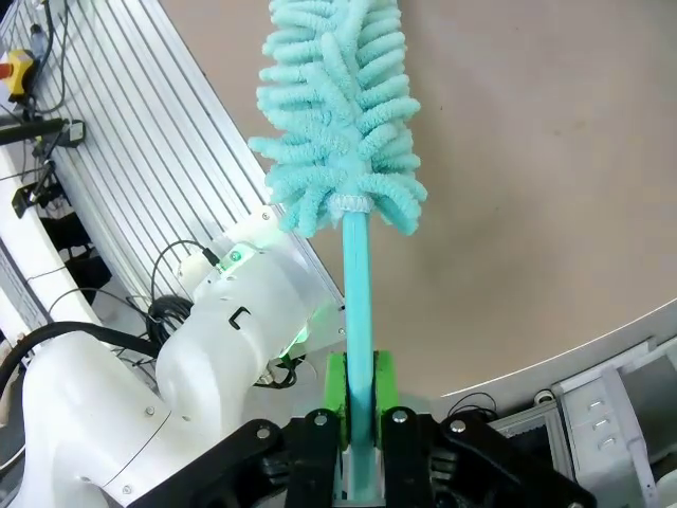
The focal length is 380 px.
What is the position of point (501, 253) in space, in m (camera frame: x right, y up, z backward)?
(0.157, 0.009, -0.342)

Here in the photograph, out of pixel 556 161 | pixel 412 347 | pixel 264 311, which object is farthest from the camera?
pixel 264 311

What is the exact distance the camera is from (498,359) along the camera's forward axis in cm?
38.8

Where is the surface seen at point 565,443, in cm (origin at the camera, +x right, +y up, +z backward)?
(86.3, -68.5, -115.4)

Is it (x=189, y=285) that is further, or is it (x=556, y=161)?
(x=189, y=285)

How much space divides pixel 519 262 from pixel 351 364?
0.904ft

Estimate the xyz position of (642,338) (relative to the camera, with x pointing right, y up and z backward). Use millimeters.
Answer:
(1232, -302, -1173)

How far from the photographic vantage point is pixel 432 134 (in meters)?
0.318

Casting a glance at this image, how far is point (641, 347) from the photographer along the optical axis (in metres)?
1.175

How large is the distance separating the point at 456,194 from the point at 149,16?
1.791 ft

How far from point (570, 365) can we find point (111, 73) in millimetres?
1708

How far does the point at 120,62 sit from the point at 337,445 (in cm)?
68.1

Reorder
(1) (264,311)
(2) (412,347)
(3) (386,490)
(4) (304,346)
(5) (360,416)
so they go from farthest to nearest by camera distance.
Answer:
(4) (304,346)
(1) (264,311)
(2) (412,347)
(5) (360,416)
(3) (386,490)

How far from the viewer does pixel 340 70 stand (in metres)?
0.128

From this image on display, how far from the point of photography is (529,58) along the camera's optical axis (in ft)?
0.873

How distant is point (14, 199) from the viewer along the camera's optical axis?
22.14 inches

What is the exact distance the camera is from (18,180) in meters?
0.564

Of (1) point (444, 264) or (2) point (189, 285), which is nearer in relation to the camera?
(1) point (444, 264)

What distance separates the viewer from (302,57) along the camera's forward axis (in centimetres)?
13.3

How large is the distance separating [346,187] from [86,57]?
707 mm

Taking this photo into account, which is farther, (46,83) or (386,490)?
(46,83)

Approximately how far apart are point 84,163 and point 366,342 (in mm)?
736

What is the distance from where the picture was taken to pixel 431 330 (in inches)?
15.58
